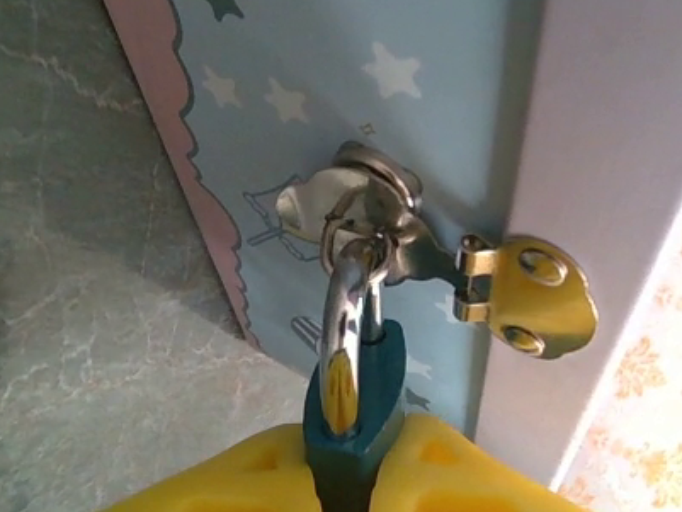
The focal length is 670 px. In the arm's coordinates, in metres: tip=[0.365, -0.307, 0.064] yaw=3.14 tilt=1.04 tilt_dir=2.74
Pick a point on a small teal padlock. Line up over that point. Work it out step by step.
Small teal padlock: at (352, 415)
Where the gripper would land: (97, 311)
Error right in the image ~ -0.003 m
Error up in the image ~ 0.021 m (measured parallel to the ground, though from here the point appears below the landing spot)
Image right, in the arm's axes = (cos(yaw), sin(yaw)) = (cos(3.14), sin(3.14)) = (-1.000, 0.002)
Image up, in the arm's axes = (-sin(yaw), cos(yaw)) = (-0.002, -1.000)
Move = error right * image right + error up * image up = -0.003 * (-1.000, 0.002) + 0.021 * (-0.002, -1.000) = (0.003, -0.021) m
Target = tip + move = (0.365, -0.307) + (0.003, -0.021) = (0.368, -0.328) m
Distance to move = sqrt(0.003**2 + (-0.021)**2) = 0.021 m
Lined up before the move (within 0.02 m)? 0.021 >= 0.02, so no
